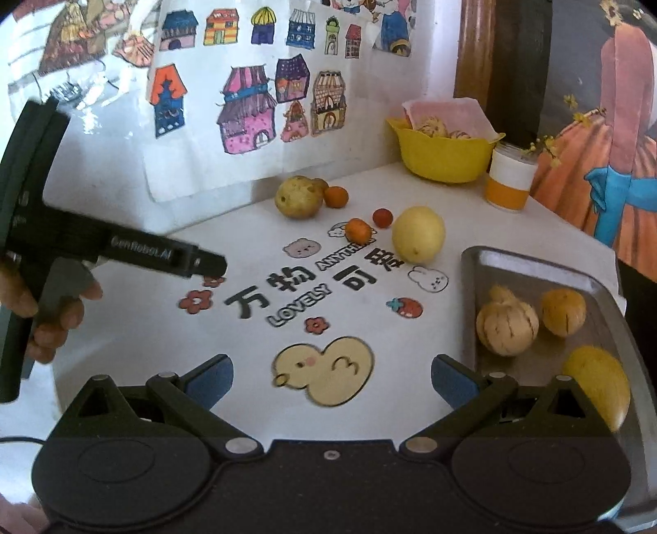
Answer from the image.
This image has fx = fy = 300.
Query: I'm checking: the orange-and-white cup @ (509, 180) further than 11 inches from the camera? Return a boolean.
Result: True
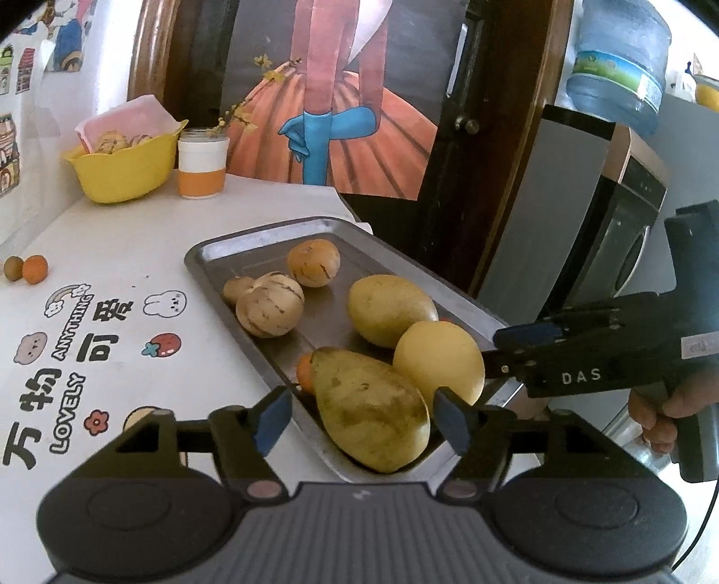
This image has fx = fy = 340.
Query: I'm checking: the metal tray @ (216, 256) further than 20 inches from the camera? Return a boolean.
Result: False
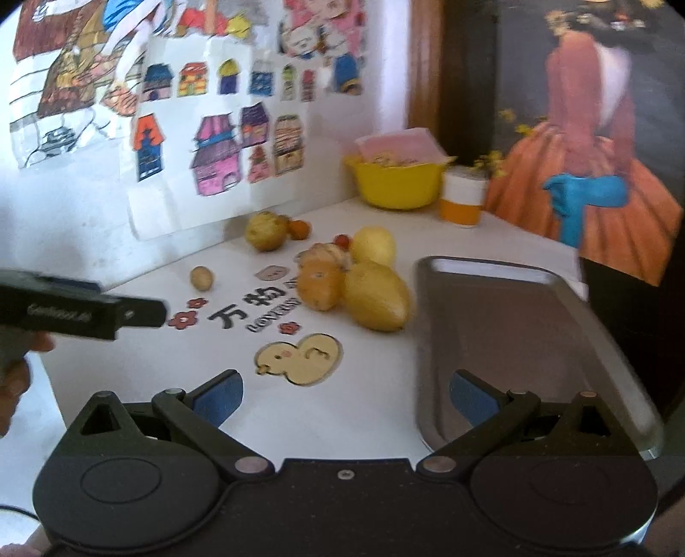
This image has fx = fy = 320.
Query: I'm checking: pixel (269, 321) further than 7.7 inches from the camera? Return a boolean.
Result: True
